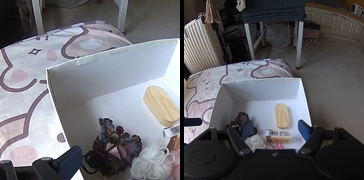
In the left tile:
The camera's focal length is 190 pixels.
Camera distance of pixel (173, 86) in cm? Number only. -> 39.1
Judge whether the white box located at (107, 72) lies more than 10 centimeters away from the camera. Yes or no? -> Yes
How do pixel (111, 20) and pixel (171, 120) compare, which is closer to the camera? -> pixel (171, 120)
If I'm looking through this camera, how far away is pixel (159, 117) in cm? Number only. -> 34.1
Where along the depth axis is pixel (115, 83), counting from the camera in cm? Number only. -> 37.6
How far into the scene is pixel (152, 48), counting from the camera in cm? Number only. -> 33.6
